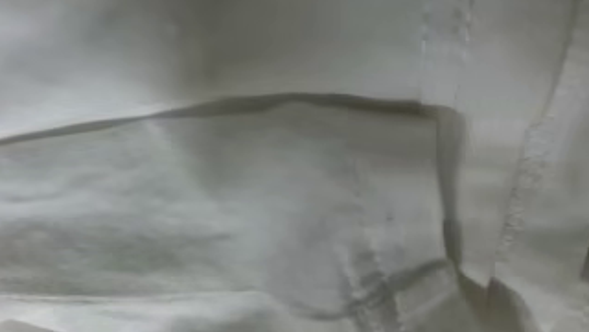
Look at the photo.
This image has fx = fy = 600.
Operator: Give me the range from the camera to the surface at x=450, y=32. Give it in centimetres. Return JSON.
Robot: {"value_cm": 8.5}
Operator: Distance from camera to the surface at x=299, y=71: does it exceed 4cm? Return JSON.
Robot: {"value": true}
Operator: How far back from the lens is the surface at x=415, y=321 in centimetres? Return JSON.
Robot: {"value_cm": 10.9}
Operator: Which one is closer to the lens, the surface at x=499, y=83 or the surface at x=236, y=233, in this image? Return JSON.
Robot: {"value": "surface at x=499, y=83"}
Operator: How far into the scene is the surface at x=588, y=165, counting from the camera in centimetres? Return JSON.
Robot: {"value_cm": 9.8}
